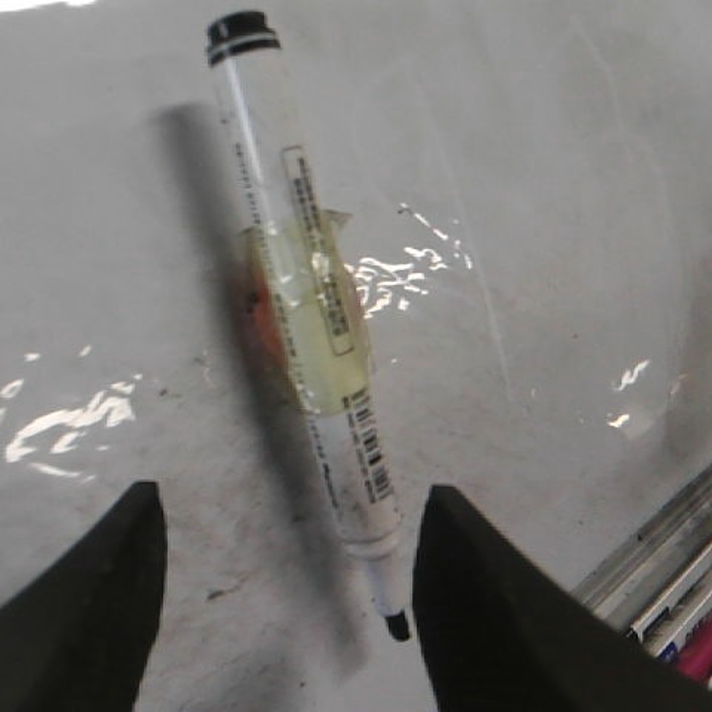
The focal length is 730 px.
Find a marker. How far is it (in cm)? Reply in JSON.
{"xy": [318, 315], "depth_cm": 15.1}
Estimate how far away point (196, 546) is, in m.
0.157
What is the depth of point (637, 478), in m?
0.253
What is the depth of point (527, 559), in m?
0.090
